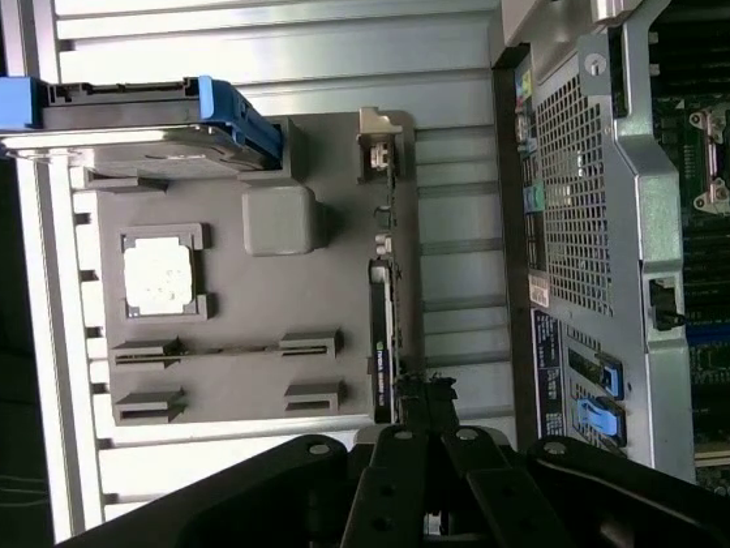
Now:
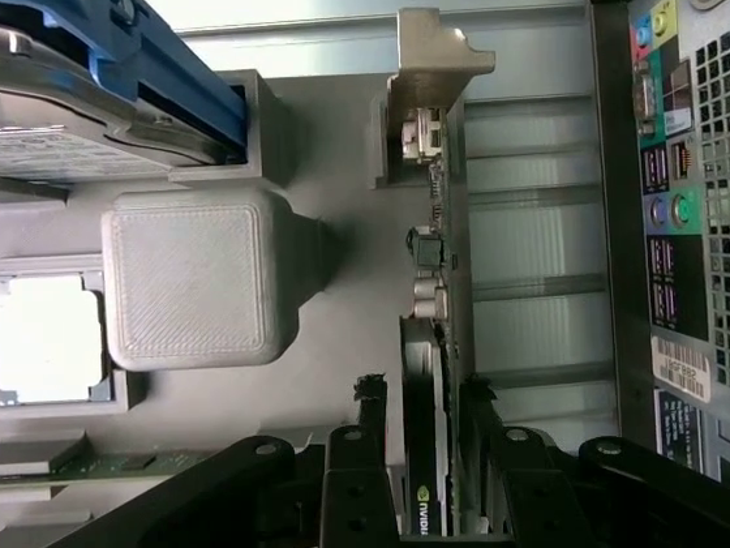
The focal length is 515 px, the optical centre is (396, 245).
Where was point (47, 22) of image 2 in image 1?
[227, 124]
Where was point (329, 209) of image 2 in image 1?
[329, 196]
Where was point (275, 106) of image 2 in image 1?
[297, 133]
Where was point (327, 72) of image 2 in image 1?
[326, 110]
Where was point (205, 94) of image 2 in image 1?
[264, 133]
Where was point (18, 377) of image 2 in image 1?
[141, 299]
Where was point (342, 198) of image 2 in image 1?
[338, 190]
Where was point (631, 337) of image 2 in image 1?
[517, 276]
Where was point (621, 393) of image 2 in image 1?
[511, 311]
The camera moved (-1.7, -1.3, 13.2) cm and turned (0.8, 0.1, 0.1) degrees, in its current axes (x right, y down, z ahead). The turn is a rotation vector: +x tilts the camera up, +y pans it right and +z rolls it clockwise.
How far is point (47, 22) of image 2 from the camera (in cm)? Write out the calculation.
Match in image 1: (227, 124)
Lens distortion: small
Corrected for the turn = (227, 124) rotated by (-0.8, -0.1, -0.1) degrees = (226, 132)
Parallax in x = 226 - 47 = 179 px
Pixels from centre = 226 - 396 = -170 px
Depth = (focal length * move right - pixels from centre * move ahead) / parallax = (515 * (-1.7) - (-170) * 13.2) / 179 = (-875.5 - (-2244)) / 179 = 1368.5 / 179 = 7.6 cm
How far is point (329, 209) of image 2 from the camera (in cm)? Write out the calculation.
Match in image 1: (329, 196)
Lens distortion: small
Corrected for the turn = (329, 196) rotated by (-0.8, -0.1, -0.1) degrees = (328, 203)
Parallax in y = 203 - 209 = -6 px, too small to triangulate
Depth: about 21.9 cm
